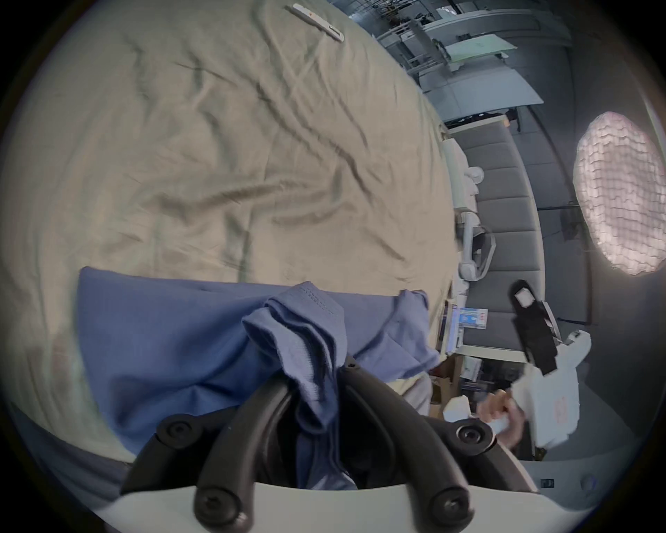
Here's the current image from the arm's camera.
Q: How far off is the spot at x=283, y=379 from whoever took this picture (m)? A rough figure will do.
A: 0.08 metres
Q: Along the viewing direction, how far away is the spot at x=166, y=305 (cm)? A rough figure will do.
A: 10 centimetres
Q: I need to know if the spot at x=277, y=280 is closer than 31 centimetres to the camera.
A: Yes
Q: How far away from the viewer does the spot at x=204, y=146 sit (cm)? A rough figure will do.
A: 12 centimetres
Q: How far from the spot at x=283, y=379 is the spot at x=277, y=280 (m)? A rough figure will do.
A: 0.10 metres
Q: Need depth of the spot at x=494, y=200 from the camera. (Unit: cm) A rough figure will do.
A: 65 centimetres
